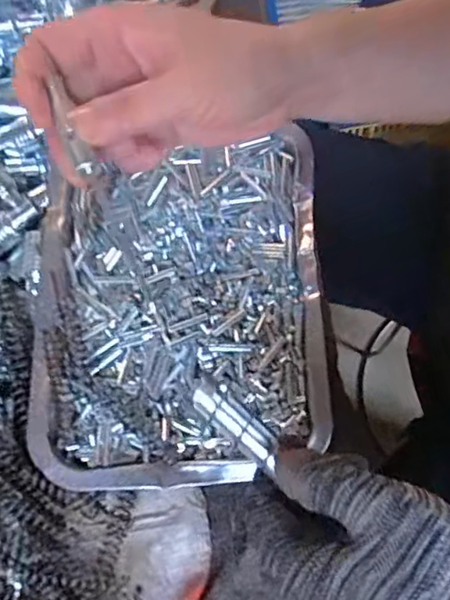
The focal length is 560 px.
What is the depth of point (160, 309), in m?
0.37
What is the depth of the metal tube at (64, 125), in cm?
25.9
